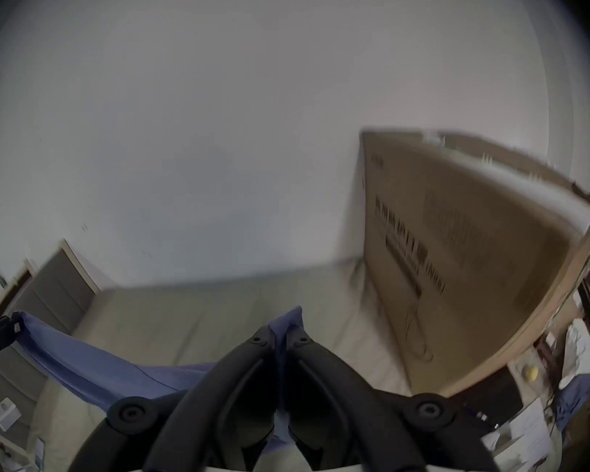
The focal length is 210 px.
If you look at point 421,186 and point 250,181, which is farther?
point 250,181

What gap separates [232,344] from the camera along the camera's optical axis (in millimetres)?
556

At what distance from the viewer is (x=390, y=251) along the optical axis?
538 mm

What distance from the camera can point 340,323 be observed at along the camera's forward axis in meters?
0.585

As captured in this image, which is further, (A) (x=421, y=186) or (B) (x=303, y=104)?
(B) (x=303, y=104)

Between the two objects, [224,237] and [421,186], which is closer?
[421,186]

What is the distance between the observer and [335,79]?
1.692 feet

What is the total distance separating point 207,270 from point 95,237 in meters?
0.629

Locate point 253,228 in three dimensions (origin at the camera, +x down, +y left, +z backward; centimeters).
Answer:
(-2.7, 15.4, -76.9)

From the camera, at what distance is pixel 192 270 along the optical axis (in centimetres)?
84.8

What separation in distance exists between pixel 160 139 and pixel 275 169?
41.4 cm

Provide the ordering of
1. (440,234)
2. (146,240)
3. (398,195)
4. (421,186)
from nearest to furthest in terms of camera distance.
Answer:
(440,234) < (421,186) < (398,195) < (146,240)

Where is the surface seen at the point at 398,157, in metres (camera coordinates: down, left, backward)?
(-0.173, -0.230, -0.404)

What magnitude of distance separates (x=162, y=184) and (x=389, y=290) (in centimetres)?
83.9

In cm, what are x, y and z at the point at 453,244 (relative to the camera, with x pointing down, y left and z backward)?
(1.2, -25.4, -27.1)

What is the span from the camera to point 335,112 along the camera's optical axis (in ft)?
1.882

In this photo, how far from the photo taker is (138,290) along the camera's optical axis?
0.812m

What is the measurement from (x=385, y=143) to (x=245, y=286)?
0.671 meters

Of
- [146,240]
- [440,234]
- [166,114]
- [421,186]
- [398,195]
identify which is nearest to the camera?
[440,234]

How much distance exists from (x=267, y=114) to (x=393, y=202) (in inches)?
17.42

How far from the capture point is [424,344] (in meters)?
0.357

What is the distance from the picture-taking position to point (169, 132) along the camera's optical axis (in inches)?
21.60

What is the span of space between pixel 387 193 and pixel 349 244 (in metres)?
0.366
